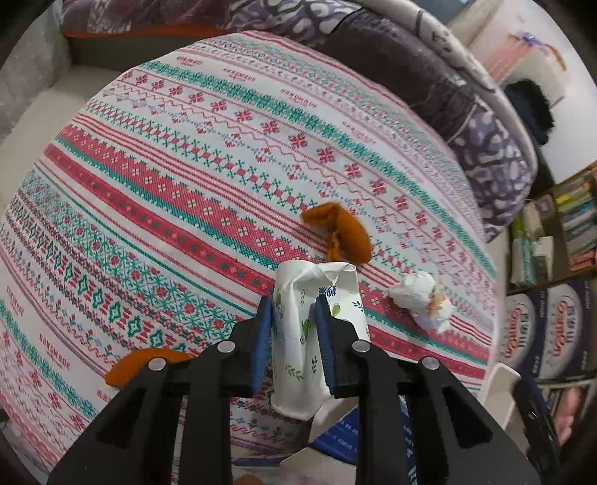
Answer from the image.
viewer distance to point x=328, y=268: 5.2 inches
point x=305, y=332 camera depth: 4.4 inches
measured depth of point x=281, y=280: 4.5 inches
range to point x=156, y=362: 2.5 inches
